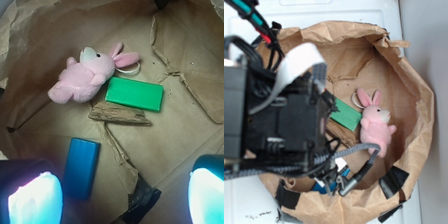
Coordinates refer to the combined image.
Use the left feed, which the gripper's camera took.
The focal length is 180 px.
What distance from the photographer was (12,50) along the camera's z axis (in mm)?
138

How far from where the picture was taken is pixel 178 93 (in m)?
0.215

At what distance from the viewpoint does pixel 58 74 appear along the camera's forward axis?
0.736 feet

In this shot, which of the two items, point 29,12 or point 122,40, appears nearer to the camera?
point 29,12

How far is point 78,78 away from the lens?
0.614 ft

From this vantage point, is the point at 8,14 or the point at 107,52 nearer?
the point at 8,14

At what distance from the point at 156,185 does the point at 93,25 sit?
0.204 m

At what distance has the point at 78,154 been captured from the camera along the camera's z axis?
202mm

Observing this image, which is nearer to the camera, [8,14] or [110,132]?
[8,14]

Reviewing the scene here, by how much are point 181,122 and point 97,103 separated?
4.05 inches

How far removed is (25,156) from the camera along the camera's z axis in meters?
0.223

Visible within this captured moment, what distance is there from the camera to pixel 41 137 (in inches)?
8.84

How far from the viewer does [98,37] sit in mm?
225

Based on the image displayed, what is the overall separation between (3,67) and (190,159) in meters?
0.208

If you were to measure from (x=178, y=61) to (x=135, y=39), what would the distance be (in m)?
0.062

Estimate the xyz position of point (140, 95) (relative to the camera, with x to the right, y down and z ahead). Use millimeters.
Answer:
(33, -19, 205)

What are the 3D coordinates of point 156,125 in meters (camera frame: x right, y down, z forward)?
(0.053, 0.016, 0.213)

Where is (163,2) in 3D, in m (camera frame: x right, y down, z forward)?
(0.064, -0.138, 0.213)

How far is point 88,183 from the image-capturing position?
0.198m

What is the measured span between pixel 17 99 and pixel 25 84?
1.9cm

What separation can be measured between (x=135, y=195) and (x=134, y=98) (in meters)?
0.108
